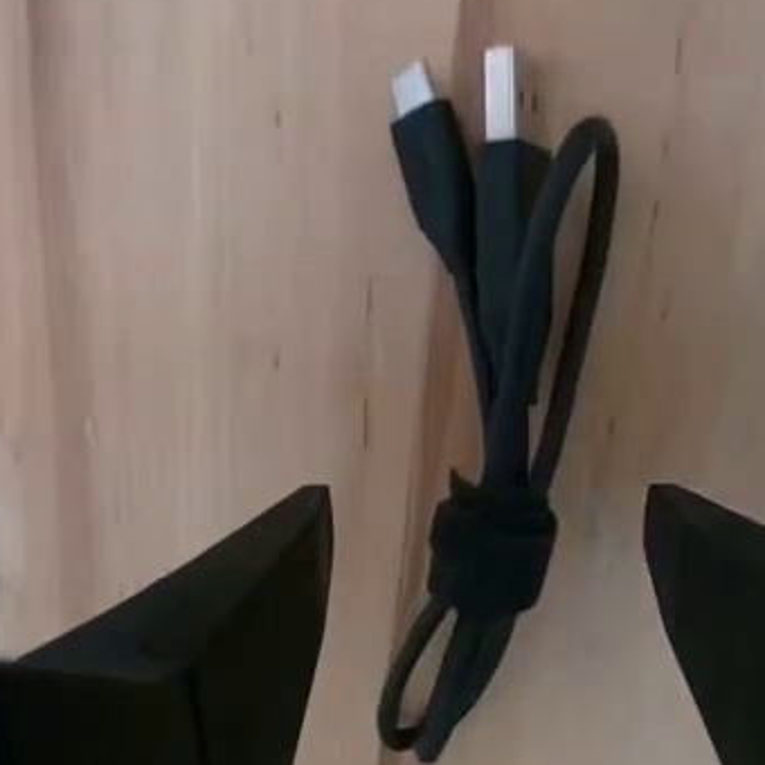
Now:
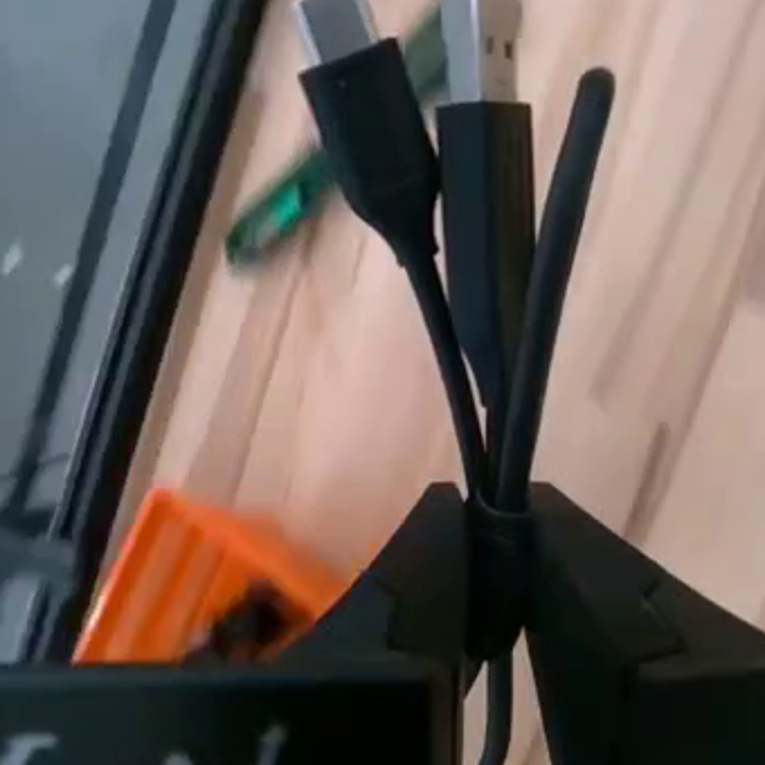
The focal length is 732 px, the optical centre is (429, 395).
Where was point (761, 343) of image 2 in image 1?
out of view
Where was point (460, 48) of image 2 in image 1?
moved
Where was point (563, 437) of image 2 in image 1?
out of view
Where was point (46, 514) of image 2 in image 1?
out of view
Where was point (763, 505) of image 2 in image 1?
out of view
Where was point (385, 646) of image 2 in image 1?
on the gripper
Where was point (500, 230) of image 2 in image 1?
moved
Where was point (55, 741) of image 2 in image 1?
on the gripper
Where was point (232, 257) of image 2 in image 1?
out of view
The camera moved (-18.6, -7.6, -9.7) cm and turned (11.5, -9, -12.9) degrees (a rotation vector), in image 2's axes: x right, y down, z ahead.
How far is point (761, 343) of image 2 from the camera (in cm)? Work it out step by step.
Same point in image 1: out of view, so can't triangulate
Estimated depth: about 26.4 cm
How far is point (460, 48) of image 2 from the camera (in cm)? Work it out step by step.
Same point in image 1: it moved, so can't triangulate
Estimated depth: about 9.3 cm
